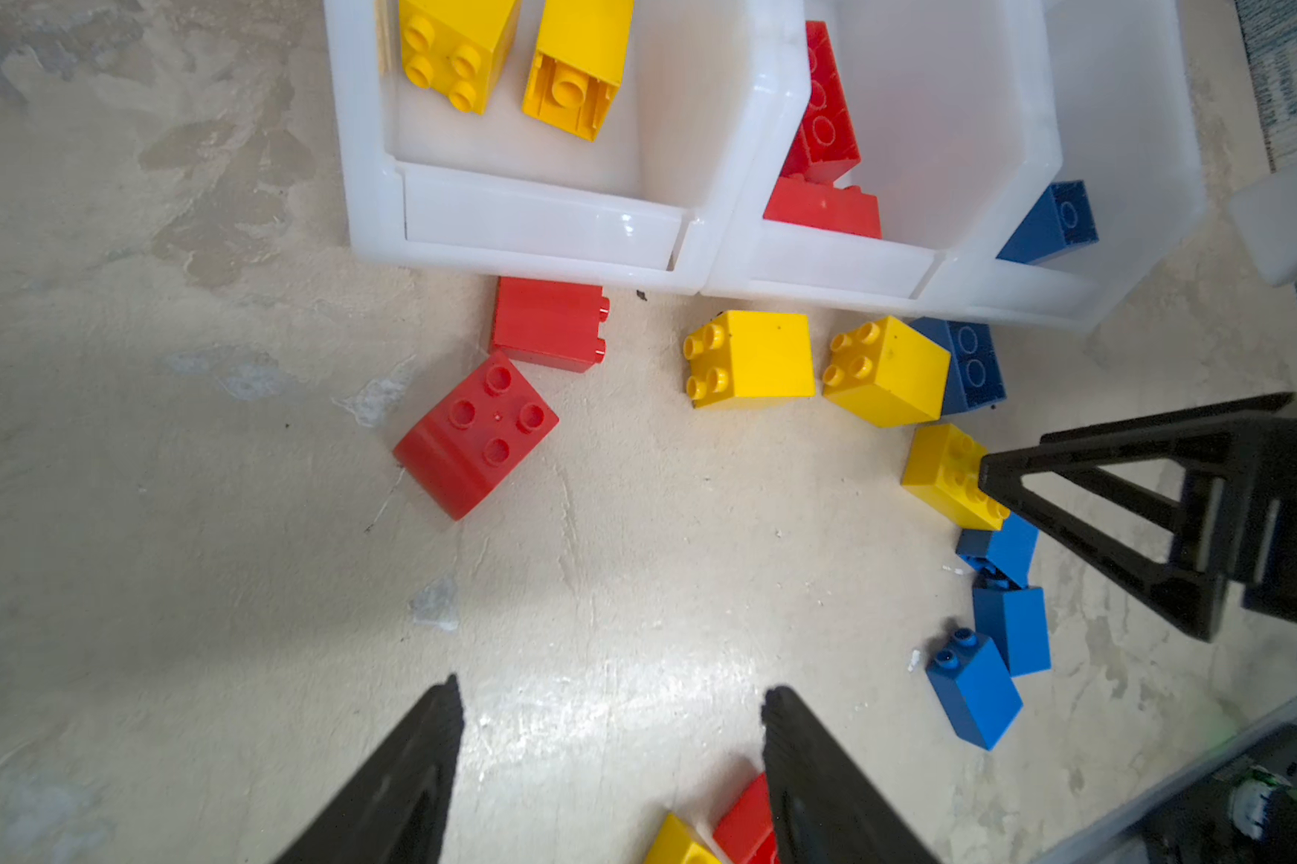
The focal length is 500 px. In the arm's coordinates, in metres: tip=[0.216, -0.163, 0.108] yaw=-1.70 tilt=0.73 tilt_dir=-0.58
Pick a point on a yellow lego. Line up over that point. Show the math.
Yellow lego: pixel (576, 69)
Going straight down, the gripper lands at: (528, 628)
Offset right in the image ≈ 0.004 m
Offset up in the image ≈ 0.183 m
Image right, in the arm's axes = (cos(yaw), sin(yaw)) = (cos(-1.70), sin(-1.70)) = (-0.129, -0.992)
Image up, in the arm's axes = (-sin(yaw), cos(yaw)) = (0.992, -0.129)
Move = offset right · image right + offset up · image up = 0.004 · (-0.129, -0.992) + 0.183 · (0.992, -0.129) = (0.181, -0.028) m
Target = tip + move = (0.216, -0.163) + (0.181, -0.028) = (0.397, -0.191) m
Length of the move = √(0.181² + (-0.028)²) = 0.183 m
Lined up before the move (within 0.02 m)? 0.183 ≥ 0.02, so no
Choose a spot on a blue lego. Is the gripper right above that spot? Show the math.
Blue lego: pixel (968, 674)
Going straight down, the gripper lands at: (528, 628)
Offset right in the image ≈ 0.202 m
Offset up in the image ≈ -0.030 m
Image right, in the arm's axes = (cos(yaw), sin(yaw)) = (cos(-1.70), sin(-1.70)) = (-0.129, -0.992)
Image up, in the arm's axes = (-sin(yaw), cos(yaw)) = (0.992, -0.129)
Move = offset right · image right + offset up · image up = 0.202 · (-0.129, -0.992) + (-0.030) · (0.992, -0.129) = (-0.056, -0.197) m
Target = tip + move = (0.216, -0.163) + (-0.056, -0.197) = (0.160, -0.360) m
Length of the move = √((-0.056)² + (-0.197)²) = 0.205 m
Lined up (within 0.02 m)? 0.205 ≥ 0.02, so no
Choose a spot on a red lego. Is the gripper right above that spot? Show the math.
Red lego: pixel (483, 429)
Going straight down, the gripper lands at: (528, 628)
Offset right in the image ≈ -0.020 m
Offset up in the image ≈ 0.064 m
Image right, in the arm's axes = (cos(yaw), sin(yaw)) = (cos(-1.70), sin(-1.70)) = (-0.129, -0.992)
Image up, in the arm's axes = (-sin(yaw), cos(yaw)) = (0.992, -0.129)
Move = offset right · image right + offset up · image up = -0.020 · (-0.129, -0.992) + 0.064 · (0.992, -0.129) = (0.066, 0.012) m
Target = tip + move = (0.216, -0.163) + (0.066, 0.012) = (0.282, -0.151) m
Length of the move = √(0.066² + 0.012²) = 0.067 m
Lined up (within 0.02 m)? 0.067 ≥ 0.02, so no
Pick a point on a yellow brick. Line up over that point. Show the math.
Yellow brick: pixel (884, 379)
Going straight down, the gripper lands at: (528, 628)
Offset right in the image ≈ 0.141 m
Offset up in the image ≈ 0.091 m
Image right, in the arm's axes = (cos(yaw), sin(yaw)) = (cos(-1.70), sin(-1.70)) = (-0.129, -0.992)
Image up, in the arm's axes = (-sin(yaw), cos(yaw)) = (0.992, -0.129)
Move = offset right · image right + offset up · image up = 0.141 · (-0.129, -0.992) + 0.091 · (0.992, -0.129) = (0.072, -0.152) m
Target = tip + move = (0.216, -0.163) + (0.072, -0.152) = (0.288, -0.315) m
Length of the move = √(0.072² + (-0.152)²) = 0.168 m
Lined up before the move (within 0.02 m)? 0.168 ≥ 0.02, so no
